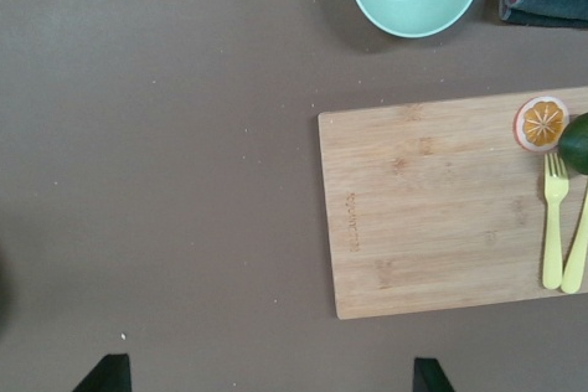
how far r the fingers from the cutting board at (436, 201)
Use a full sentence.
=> The distance separating the cutting board at (436, 201) from the fingertips is 391mm.
